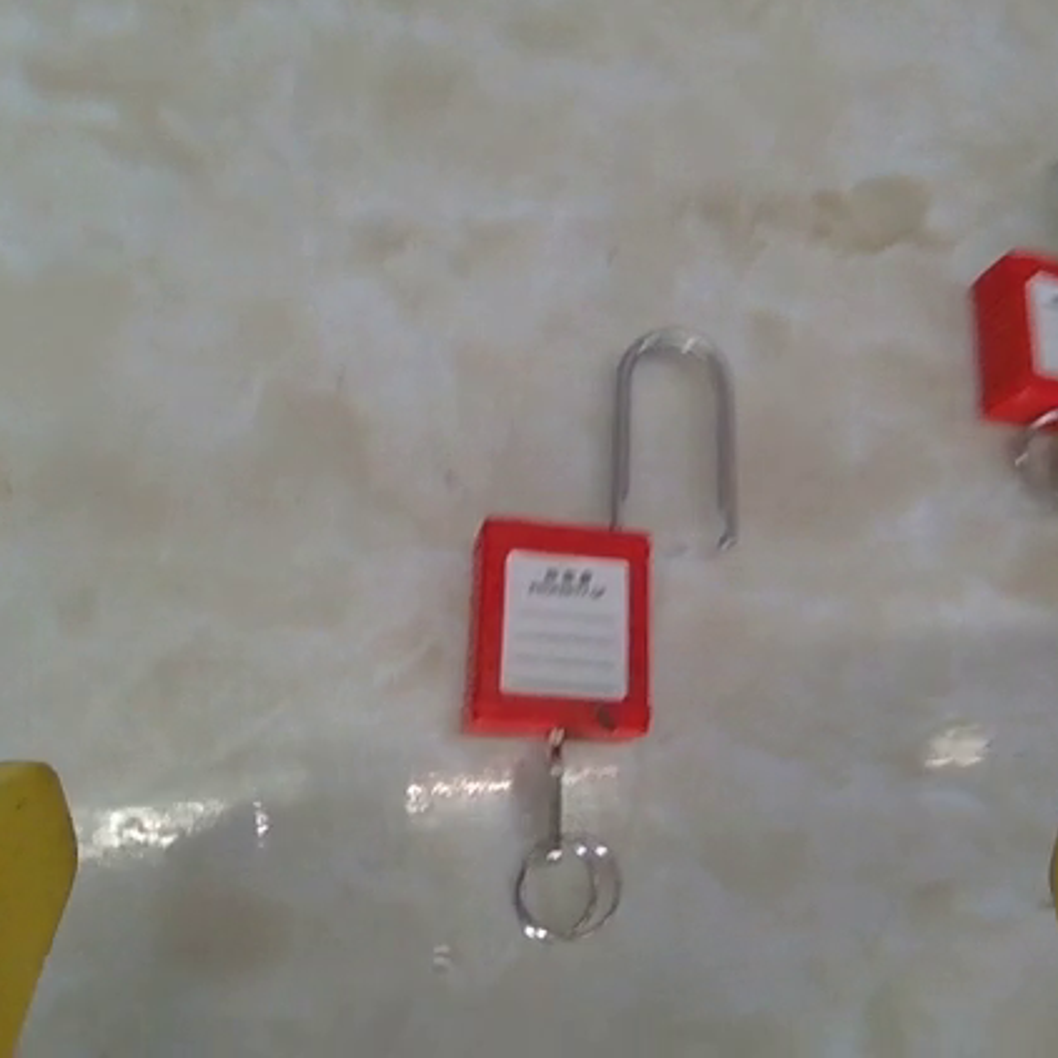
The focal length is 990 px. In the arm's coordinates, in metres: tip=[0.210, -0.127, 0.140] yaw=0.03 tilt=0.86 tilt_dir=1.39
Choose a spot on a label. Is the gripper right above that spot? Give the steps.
Label: at (565, 630)
Where the gripper would land: (423, 843)
Offset right in the image: about 0.026 m
Offset up in the image: about 0.043 m
Image right, in the arm's axes = (cos(yaw), sin(yaw)) = (cos(0.03), sin(0.03)) = (1.000, 0.030)
Image up, in the arm's axes = (-sin(yaw), cos(yaw)) = (-0.030, 1.000)
Move = offset right * image right + offset up * image up = 0.026 * (1.000, 0.030) + 0.043 * (-0.030, 1.000) = (0.025, 0.044) m
Goal = tip + move = (0.210, -0.127) + (0.025, 0.044) = (0.235, -0.083) m
Length of the move = sqrt(0.025^2 + 0.044^2) = 0.051 m
Lined up (within 0.02 m)? 0.051 >= 0.02, so no
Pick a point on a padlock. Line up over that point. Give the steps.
Padlock: at (1056, 317)
Where the gripper would land: (423, 843)
Offset right in the image: about 0.163 m
Offset up in the image: about 0.136 m
Image right, in the arm's axes = (cos(yaw), sin(yaw)) = (cos(0.03), sin(0.03)) = (1.000, 0.030)
Image up, in the arm's axes = (-sin(yaw), cos(yaw)) = (-0.030, 1.000)
Move = offset right * image right + offset up * image up = 0.163 * (1.000, 0.030) + 0.136 * (-0.030, 1.000) = (0.159, 0.141) m
Goal = tip + move = (0.210, -0.127) + (0.159, 0.141) = (0.369, 0.014) m
Length of the move = sqrt(0.159^2 + 0.141^2) = 0.213 m
Lined up to begin with (within 0.02 m)? 0.213 >= 0.02, so no
